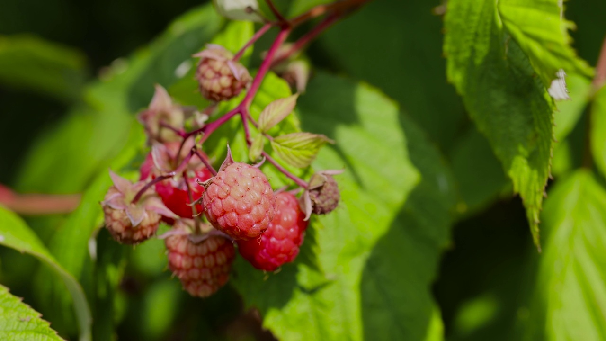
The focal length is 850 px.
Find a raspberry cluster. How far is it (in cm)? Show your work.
Location: (210, 191)
Opposite edges: (155, 85), (261, 269)
Size in pixels = sqrt((261 - 155)^2 + (269 - 85)^2) = 212 px
Physical size: about 5.1 cm
Distance = focal length * physical size / size in pixels = 850 * 5.1 / 212 = 20.4 cm
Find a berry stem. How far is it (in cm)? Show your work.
Location: (263, 69)
Opposite edges: (238, 112), (286, 28)
Size in pixels = sqrt((286 - 238)^2 + (112 - 28)^2) = 97 px
Physical size: about 2.5 cm
Distance = focal length * physical size / size in pixels = 850 * 2.5 / 97 = 21.9 cm
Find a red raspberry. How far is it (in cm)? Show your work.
Location: (277, 236)
Opposite edges: (256, 267), (298, 202)
Size in pixels = sqrt((298 - 256)^2 + (267 - 202)^2) = 77 px
Physical size: about 1.8 cm
Distance = focal length * physical size / size in pixels = 850 * 1.8 / 77 = 19.9 cm
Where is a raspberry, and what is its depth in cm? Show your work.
Location: (239, 201)
Opposite edges: (229, 164), (250, 238)
Size in pixels = sqrt((250 - 229)^2 + (238 - 164)^2) = 77 px
Physical size: about 1.7 cm
Distance = focal length * physical size / size in pixels = 850 * 1.7 / 77 = 18.8 cm
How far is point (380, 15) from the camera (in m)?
0.29
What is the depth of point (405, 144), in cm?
25.1
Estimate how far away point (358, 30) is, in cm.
28.9
